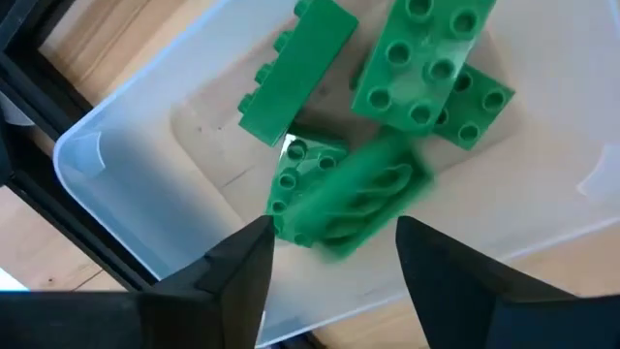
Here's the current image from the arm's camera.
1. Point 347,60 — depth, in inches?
6.1 in
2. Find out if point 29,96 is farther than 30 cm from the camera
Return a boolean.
false
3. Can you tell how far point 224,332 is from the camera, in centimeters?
6.2 cm
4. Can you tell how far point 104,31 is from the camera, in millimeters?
165 mm
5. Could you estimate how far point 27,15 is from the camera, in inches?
6.1 in
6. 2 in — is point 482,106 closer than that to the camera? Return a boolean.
false
